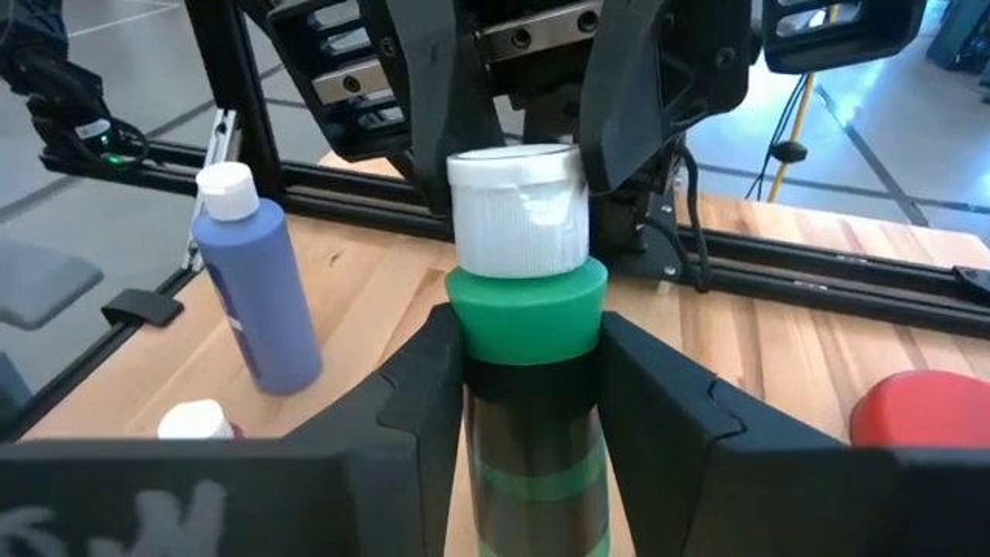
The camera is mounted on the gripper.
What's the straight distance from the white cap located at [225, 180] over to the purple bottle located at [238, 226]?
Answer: 2.6cm
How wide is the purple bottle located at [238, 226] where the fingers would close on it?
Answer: It's about 4.5cm across.
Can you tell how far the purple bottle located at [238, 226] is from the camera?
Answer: 27.5cm from the camera.
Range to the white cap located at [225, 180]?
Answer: Depth: 26.4cm.
